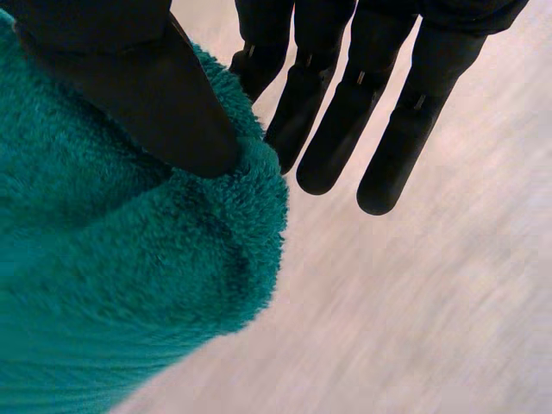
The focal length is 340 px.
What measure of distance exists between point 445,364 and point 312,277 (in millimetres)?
232

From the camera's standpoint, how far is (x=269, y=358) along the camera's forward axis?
512mm

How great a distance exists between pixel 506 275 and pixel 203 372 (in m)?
0.493

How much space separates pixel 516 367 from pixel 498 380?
3.3 cm

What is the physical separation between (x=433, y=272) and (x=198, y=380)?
15.68 inches

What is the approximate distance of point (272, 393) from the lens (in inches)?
19.67

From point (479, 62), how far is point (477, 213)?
11.51 inches

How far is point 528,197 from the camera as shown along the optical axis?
560 mm

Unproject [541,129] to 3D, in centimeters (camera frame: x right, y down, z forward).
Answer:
(47.0, -13.0, 59.0)

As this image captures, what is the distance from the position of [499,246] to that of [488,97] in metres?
0.272

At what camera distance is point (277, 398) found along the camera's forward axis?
49.7cm

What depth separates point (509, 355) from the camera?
0.500 metres

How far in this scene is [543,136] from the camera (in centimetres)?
58.6

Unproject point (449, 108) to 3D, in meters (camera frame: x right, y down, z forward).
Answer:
(0.317, -0.172, 0.606)

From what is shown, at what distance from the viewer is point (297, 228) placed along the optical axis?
560 millimetres

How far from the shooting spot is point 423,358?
0.504 meters

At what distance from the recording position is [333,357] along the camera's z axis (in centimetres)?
50.9

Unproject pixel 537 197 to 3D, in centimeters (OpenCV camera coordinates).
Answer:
(44.0, -1.0, 55.9)
